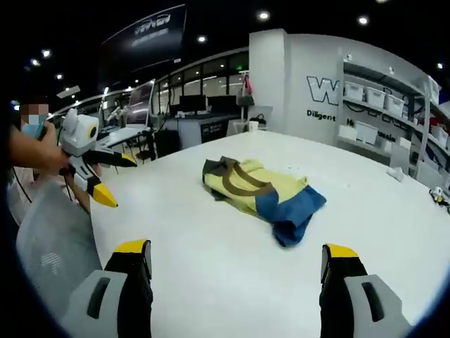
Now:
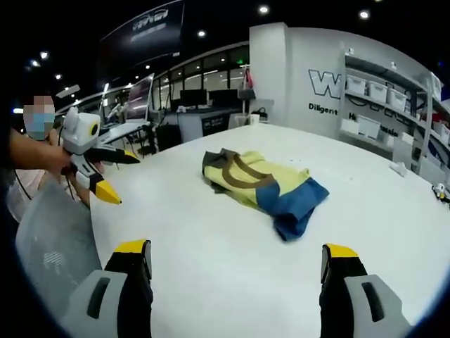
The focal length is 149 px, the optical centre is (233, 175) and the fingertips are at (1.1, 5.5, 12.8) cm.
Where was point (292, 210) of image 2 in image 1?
[290, 217]
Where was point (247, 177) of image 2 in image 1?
[246, 185]
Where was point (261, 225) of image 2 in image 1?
[261, 232]
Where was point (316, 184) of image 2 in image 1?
[314, 192]
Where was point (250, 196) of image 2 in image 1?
[250, 204]
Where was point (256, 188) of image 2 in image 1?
[256, 196]
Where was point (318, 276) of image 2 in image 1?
[317, 277]
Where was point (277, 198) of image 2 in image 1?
[276, 205]
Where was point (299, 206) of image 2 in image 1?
[297, 213]
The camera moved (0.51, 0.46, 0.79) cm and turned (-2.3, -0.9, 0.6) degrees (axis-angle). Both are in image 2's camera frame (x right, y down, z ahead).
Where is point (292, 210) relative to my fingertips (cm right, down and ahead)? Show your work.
Same point in image 1: (290, 217)
Lens distortion: small
Without the rotation = (290, 217) rotated by (2.3, 0.9, -0.6) degrees = (292, 210)
Disparity in x = 292 - 292 = 0 px, too small to triangulate
Estimated depth: about 22.9 cm
Right of the camera: about 9.8 cm
Down from the camera: about 5.7 cm
Offset = (right, down, depth) - fingertips = (9.8, 5.7, 22.9) - (1.1, 5.5, 12.8) = (8.7, 0.2, 10.1) cm
Between the fingers? no
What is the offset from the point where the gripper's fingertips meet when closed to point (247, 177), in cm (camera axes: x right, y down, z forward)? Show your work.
Same point in image 1: (246, 185)
Lens distortion: small
Without the rotation = (246, 185) rotated by (2.3, 0.9, -0.6) degrees = (248, 179)
Disparity in y = 179 - 177 = 2 px, too small to triangulate
Estimated depth: about 34.0 cm
Right of the camera = (x - centre x) * depth / focal length = (247 - 233) * 34.0 / 149 = 3.2 cm
Down from the camera = (y - centre y) * depth / focal length = (177 - 175) * 34.0 / 149 = 0.5 cm
Offset = (right, down, depth) - fingertips = (3.2, 0.5, 34.0) - (1.1, 5.5, 12.8) = (2.1, -5.0, 21.2) cm
Between the fingers? no
